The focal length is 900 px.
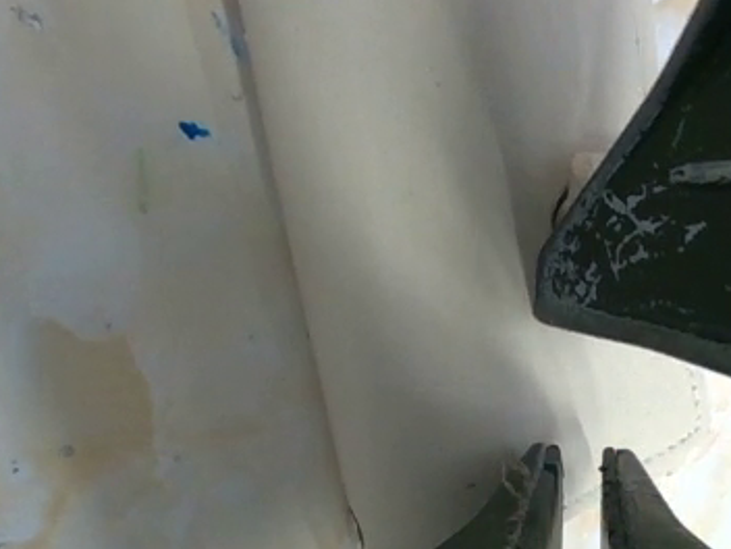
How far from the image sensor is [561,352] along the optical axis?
14.5 centimetres

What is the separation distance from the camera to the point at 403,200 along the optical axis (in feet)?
0.428

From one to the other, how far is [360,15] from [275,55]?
0.013m

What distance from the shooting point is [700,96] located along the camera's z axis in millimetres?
110

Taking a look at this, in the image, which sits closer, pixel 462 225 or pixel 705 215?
pixel 705 215

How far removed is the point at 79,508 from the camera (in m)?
0.123

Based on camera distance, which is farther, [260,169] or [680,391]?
[680,391]

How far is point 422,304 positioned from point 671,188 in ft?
0.132

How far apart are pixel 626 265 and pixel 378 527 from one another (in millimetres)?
56

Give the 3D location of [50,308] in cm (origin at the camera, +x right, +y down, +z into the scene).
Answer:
(-3.7, 0.5, 12.1)

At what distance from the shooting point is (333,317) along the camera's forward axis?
13.4cm

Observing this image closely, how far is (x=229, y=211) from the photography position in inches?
5.18

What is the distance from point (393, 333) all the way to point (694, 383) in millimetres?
68

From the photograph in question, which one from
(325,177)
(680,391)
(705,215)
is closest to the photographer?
(705,215)

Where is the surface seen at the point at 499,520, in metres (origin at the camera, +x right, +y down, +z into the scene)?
(0.016, 0.030, 0.108)

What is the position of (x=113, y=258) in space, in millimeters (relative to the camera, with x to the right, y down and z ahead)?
(-31, -2, 124)

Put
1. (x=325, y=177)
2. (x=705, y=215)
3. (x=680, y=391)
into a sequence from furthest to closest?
(x=680, y=391), (x=325, y=177), (x=705, y=215)

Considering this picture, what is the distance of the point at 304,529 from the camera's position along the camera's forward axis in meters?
0.139

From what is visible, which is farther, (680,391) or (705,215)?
(680,391)

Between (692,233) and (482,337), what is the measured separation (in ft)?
0.128

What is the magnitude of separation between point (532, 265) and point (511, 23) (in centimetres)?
3.6

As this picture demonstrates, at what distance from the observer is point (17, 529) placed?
0.393ft

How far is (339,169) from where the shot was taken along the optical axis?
5.09 inches
